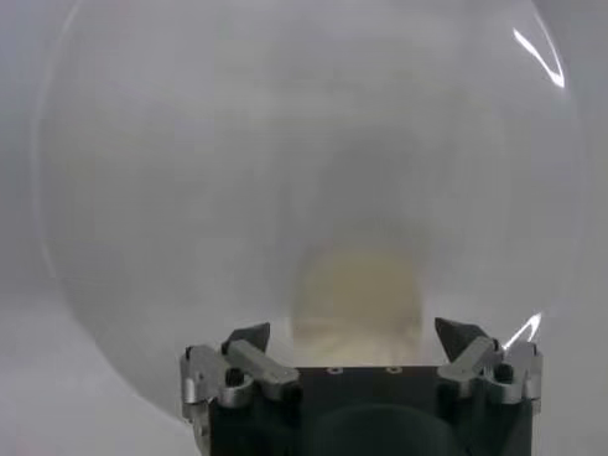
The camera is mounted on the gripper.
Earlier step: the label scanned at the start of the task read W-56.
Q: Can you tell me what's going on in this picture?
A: A black and silver gripper is in front of a large, round, see-through object, with a blurry pale yellowish shape visible just beyond the gripper.
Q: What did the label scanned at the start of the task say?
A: The label read W-56.
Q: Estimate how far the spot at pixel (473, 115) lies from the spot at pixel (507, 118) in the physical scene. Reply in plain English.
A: Approximately 2 centimetres.
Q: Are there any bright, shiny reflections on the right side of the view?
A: Yes, there are.
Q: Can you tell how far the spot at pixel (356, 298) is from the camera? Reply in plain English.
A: Depth: 25 centimetres.
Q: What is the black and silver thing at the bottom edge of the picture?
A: A robot gripper
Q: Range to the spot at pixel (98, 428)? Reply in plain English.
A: Roughly 23 centimetres from the viewpoint.
